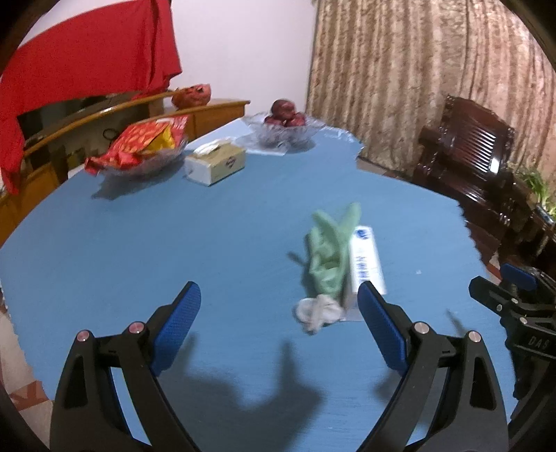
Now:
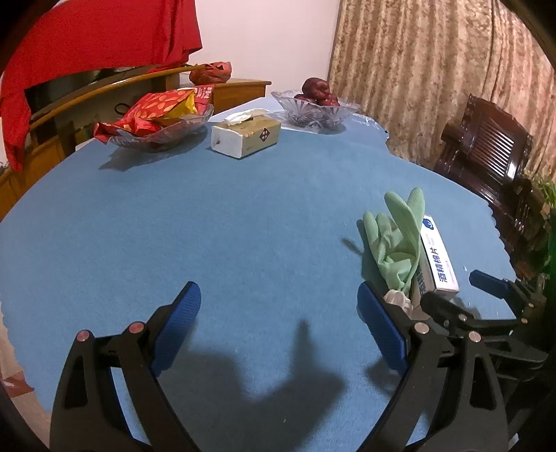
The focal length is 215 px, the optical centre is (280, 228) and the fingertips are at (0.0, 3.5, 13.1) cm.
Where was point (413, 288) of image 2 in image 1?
[345, 292]
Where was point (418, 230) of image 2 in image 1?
[344, 242]
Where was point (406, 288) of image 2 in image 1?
[335, 292]
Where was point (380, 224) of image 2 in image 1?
[319, 238]
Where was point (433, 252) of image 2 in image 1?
[360, 260]
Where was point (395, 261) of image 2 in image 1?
[326, 269]
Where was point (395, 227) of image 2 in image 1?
[325, 240]
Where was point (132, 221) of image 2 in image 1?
[121, 244]
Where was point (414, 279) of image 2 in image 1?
[346, 284]
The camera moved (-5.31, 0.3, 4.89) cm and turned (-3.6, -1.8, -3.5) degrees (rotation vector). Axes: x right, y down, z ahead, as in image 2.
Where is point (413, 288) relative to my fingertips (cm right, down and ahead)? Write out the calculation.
Same point in image 1: (345, 292)
Lens distortion: too large to triangulate
Depth by eye ≈ 16.4 cm
Right of the camera ≈ 12.3 cm
Down from the camera ≈ 5.5 cm
From the fingertips = (right, down, depth) - fingertips = (12.3, 5.5, 16.4) - (0.0, 3.5, 13.1) = (12.3, 2.0, 3.3) cm
Between the fingers? no
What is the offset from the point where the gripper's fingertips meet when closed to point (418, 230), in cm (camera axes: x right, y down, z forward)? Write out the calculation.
Same point in image 1: (344, 242)
Lens distortion: too large to triangulate
Depth by eye ≈ 16.3 cm
Right of the camera ≈ 12.4 cm
Down from the camera ≈ 0.2 cm
From the fingertips = (right, down, depth) - fingertips = (12.4, 0.2, 16.3) - (0.0, 3.5, 13.1) = (12.4, -3.3, 3.2) cm
Between the fingers? no
